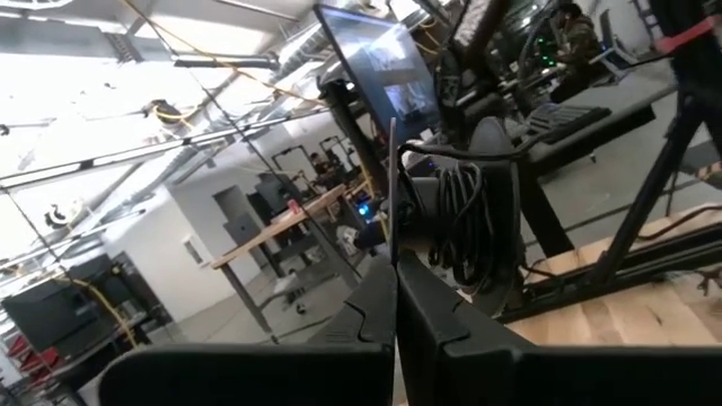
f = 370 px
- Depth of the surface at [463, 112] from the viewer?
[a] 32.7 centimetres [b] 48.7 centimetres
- [b]
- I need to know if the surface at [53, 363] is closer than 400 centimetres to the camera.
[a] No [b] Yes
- [b]
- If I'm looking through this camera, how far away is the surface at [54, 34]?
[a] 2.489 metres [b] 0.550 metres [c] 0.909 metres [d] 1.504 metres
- [a]
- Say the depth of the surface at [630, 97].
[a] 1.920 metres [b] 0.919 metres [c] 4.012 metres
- [b]
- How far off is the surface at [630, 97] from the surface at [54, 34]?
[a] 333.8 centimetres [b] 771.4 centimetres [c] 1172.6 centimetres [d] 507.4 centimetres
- [a]
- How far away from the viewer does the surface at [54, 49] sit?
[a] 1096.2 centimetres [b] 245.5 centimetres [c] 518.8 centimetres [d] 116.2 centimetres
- [b]
